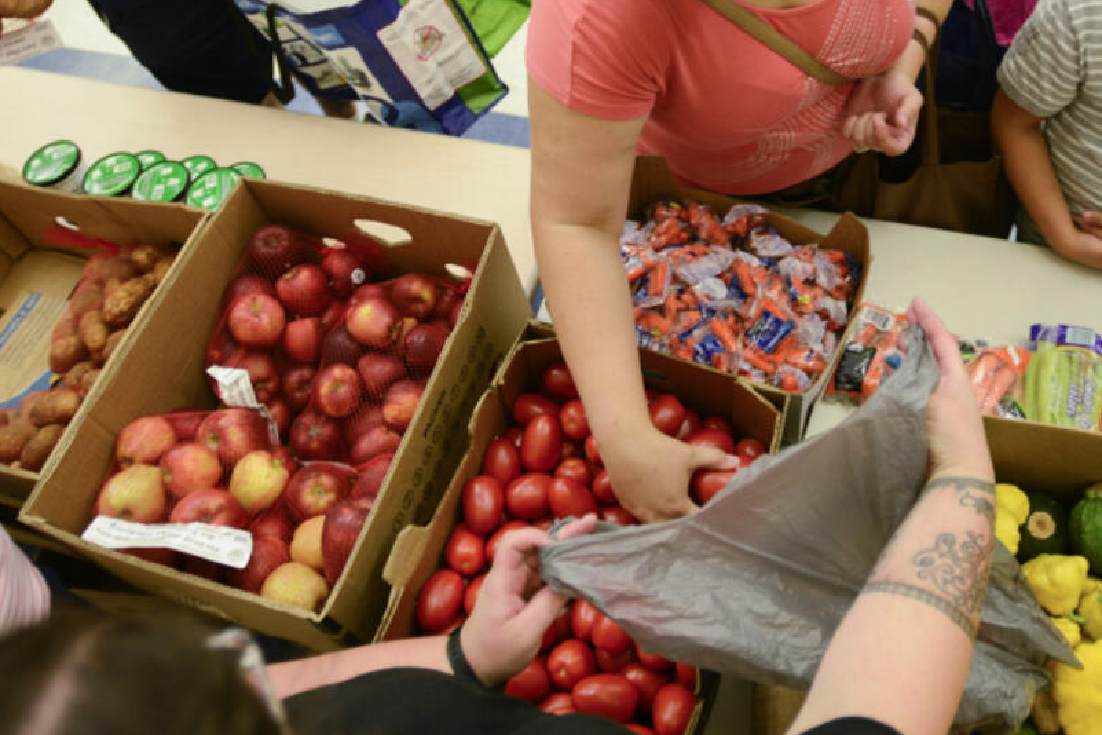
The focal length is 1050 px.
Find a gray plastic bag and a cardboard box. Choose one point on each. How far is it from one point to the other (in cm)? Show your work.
Gray plastic bag: at (808, 563), depth ≈ 75.5 cm
Cardboard box: at (186, 383), depth ≈ 107.7 cm
Offset across the image ≈ 57.2 cm
Depth offset = 107.7 - 75.5 = 32.2 cm
Straight-line distance = sqrt(offset across the image^2 + depth offset^2) = sqrt(57.2^2 + 32.2^2) = 65.6 cm
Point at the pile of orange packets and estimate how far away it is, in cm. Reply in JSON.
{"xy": [736, 292], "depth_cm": 101.7}
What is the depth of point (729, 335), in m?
0.989
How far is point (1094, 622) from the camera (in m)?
0.834
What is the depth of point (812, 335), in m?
0.979
